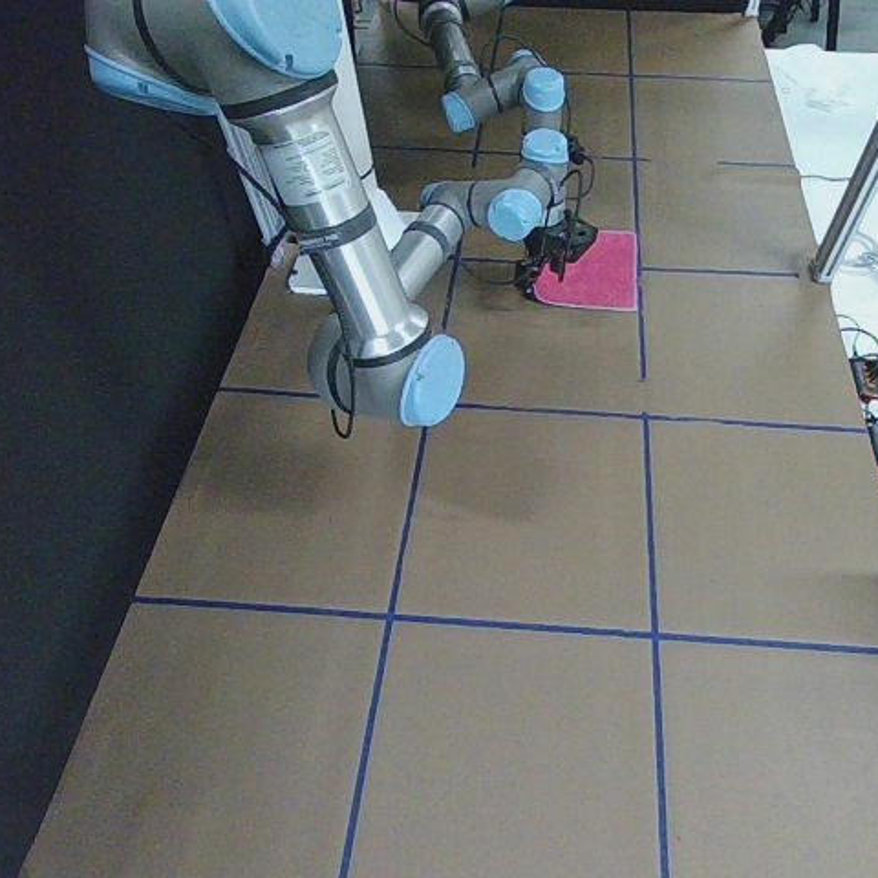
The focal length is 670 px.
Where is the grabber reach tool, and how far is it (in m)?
(860, 251), 1.626 m
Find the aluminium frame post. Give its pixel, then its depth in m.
(856, 200), 1.263 m
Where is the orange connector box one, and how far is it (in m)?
(869, 374), 1.372 m
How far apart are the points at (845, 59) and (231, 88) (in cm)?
223.9
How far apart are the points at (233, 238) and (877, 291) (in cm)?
147.7
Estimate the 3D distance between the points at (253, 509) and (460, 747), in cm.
51.5
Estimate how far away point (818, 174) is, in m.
1.830
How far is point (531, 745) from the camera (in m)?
0.917
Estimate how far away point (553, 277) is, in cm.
143.2
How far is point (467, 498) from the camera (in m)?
1.135
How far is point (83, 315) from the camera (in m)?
0.991
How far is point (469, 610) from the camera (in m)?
1.026
